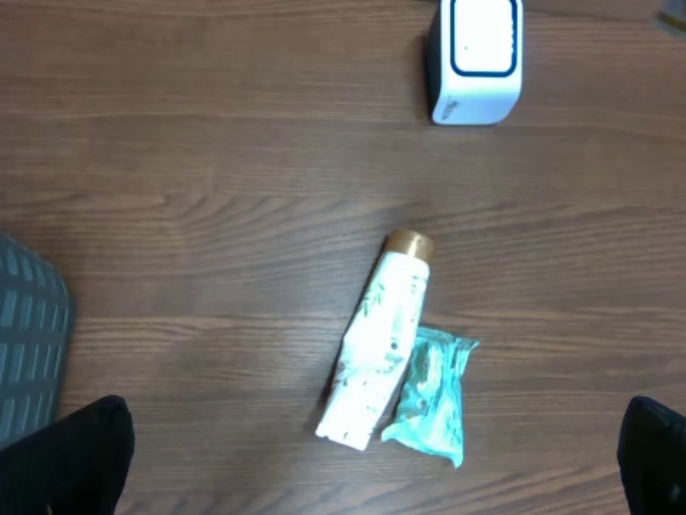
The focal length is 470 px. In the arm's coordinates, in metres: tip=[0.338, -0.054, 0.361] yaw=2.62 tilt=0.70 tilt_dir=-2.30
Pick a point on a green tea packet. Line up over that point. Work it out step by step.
Green tea packet: at (425, 428)
Where the gripper would land: (299, 376)
Offset right in the image ≈ 0.114 m
Offset up in the image ≈ -0.045 m
Image right, in the arm's axes = (cos(yaw), sin(yaw)) = (cos(2.62), sin(2.62)) = (-0.867, 0.498)
Image up, in the arm's axes = (-sin(yaw), cos(yaw)) = (-0.498, -0.867)
Move = offset right × image right + offset up × image up = 0.114 × (-0.867, 0.498) + (-0.045) × (-0.498, -0.867) = (-0.076, 0.096) m
Goal = tip + move = (0.338, -0.054) + (-0.076, 0.096) = (0.262, 0.042) m
Distance to move = √((-0.076)² + 0.096²) = 0.122 m
Lined up to begin with (within 0.02 m)? 0.122 ≥ 0.02, so no
